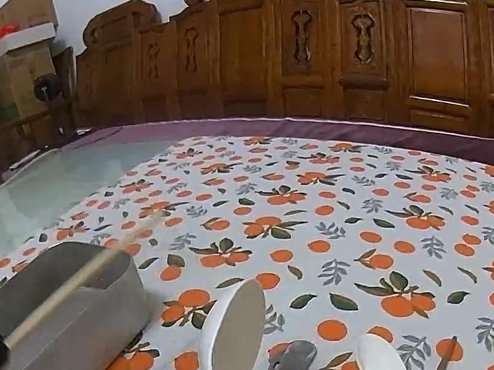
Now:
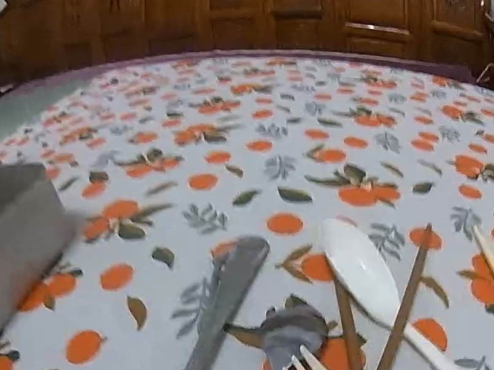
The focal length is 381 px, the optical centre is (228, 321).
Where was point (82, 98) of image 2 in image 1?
[160, 165]
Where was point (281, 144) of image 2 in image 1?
[338, 246]
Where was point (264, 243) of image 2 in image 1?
[313, 347]
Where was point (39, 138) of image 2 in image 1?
[120, 206]
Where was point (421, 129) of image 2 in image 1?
[465, 231]
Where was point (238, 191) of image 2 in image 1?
[296, 294]
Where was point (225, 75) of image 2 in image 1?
[294, 159]
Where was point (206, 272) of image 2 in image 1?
[263, 369]
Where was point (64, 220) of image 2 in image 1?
[145, 301]
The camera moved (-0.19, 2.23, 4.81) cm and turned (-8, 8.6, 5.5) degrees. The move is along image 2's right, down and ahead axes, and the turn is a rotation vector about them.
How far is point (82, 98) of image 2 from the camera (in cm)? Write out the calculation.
Match in image 1: (160, 165)
Lens distortion: too large to triangulate
Depth: about 49.6 cm
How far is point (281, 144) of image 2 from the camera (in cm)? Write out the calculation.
Match in image 1: (338, 246)
Lens distortion: too large to triangulate
Depth: about 29.0 cm
